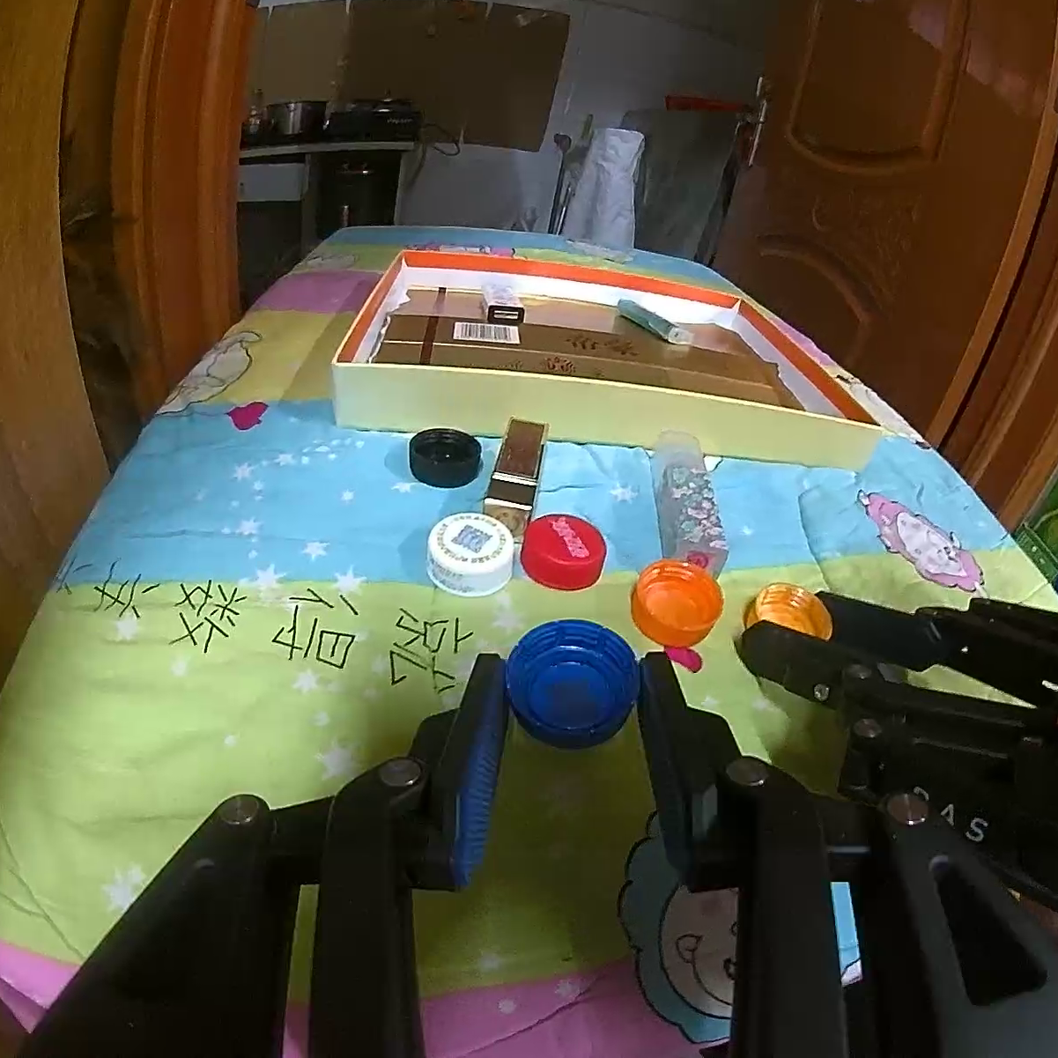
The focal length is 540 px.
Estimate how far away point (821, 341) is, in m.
0.868
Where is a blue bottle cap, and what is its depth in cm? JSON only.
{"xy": [571, 693], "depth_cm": 11.7}
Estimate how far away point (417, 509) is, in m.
0.201
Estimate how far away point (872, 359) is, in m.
0.740
